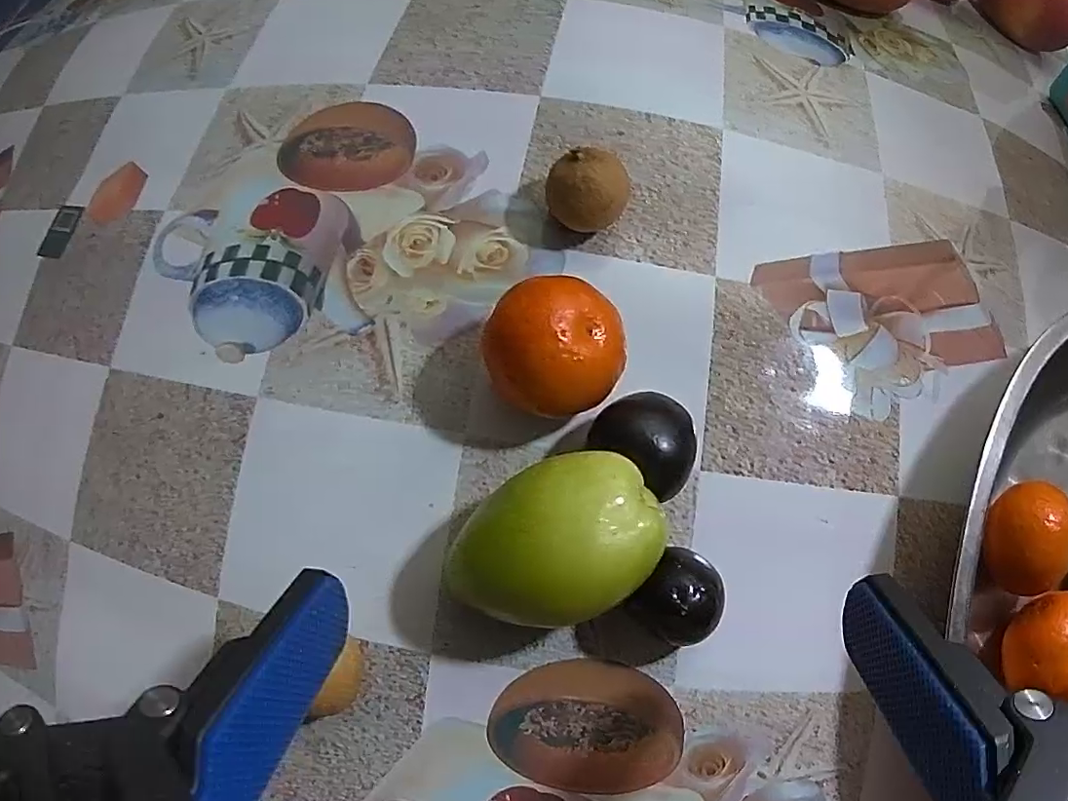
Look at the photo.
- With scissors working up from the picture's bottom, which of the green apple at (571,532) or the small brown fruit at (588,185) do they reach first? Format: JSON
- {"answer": "the green apple"}
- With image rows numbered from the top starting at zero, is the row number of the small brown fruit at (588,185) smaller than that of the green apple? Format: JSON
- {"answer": "yes"}
